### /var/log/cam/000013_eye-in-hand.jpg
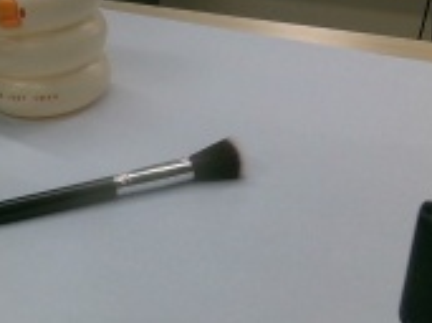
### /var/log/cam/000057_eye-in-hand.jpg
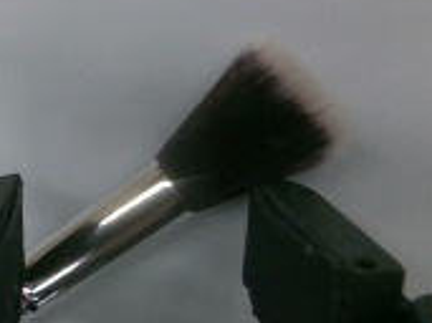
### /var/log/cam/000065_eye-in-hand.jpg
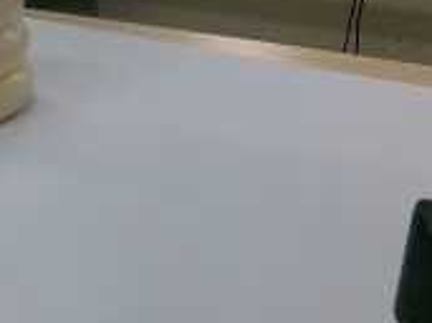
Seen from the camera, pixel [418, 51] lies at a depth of 1.533 m.
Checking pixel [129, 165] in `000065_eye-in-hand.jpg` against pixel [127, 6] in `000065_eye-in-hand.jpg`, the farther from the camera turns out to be pixel [127, 6] in `000065_eye-in-hand.jpg`.
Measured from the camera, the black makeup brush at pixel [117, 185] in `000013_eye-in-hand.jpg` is 0.306 m away.
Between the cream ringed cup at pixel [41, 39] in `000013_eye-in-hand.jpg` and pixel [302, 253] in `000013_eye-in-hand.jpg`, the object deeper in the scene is the cream ringed cup at pixel [41, 39] in `000013_eye-in-hand.jpg`.
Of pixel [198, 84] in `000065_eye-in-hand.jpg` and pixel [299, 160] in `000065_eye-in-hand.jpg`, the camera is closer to pixel [299, 160] in `000065_eye-in-hand.jpg`.
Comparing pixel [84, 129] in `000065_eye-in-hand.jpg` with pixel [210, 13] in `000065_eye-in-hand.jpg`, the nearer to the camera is pixel [84, 129] in `000065_eye-in-hand.jpg`.
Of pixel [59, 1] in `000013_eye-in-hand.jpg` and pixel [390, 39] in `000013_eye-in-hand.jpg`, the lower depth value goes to pixel [59, 1] in `000013_eye-in-hand.jpg`.
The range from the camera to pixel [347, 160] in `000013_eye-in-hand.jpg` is 0.346 m.
